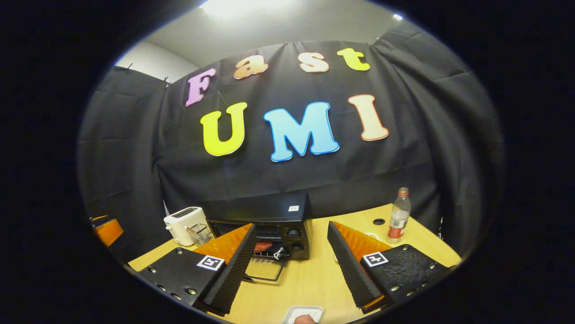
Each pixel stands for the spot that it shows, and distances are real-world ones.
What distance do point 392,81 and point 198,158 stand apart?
1.343 m

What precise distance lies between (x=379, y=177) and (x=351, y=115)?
38.2 cm

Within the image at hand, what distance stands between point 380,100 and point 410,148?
1.121 ft

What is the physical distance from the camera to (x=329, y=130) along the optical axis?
0.662m

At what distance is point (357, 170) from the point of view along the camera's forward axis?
25.51 inches

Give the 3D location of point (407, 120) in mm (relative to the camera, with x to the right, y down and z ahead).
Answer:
(670, -287, 581)

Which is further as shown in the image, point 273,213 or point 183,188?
point 183,188

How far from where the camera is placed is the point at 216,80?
0.735 metres

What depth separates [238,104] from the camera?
28.61 inches

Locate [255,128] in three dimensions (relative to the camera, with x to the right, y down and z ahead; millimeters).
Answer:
(-177, -215, 727)

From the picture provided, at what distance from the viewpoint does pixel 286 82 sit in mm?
679

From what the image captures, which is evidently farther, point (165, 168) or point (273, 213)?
point (165, 168)

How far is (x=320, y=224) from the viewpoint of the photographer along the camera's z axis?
1.937ft

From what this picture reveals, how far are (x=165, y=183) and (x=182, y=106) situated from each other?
0.668 meters

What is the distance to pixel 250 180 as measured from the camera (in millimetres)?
754

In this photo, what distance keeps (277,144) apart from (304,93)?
0.339 meters

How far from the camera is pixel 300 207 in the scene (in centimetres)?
41.4

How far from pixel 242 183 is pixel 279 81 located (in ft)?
2.219

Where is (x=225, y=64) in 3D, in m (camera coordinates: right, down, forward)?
(-0.453, -0.818, 0.721)

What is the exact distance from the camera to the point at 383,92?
1.956 feet

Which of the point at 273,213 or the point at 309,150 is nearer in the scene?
the point at 273,213
